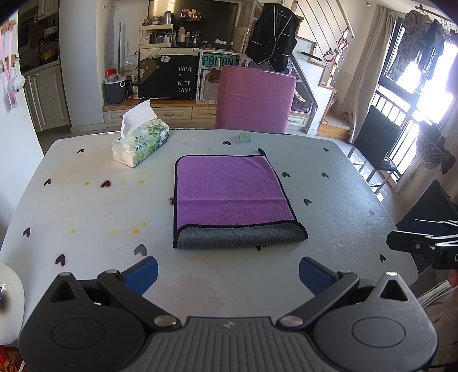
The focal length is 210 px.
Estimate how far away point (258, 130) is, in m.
2.061
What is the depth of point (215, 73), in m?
1.753
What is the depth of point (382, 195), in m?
1.970
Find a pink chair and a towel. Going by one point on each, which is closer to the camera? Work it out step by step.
Pink chair: pixel (254, 100), depth ≈ 181.7 cm
Towel: pixel (229, 191), depth ≈ 53.8 cm
Comparison: 53.8 < 181.7
Closer to the camera: towel
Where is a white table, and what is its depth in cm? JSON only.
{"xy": [86, 205], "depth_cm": 44.0}
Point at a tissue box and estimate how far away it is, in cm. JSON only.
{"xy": [140, 143], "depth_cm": 52.9}
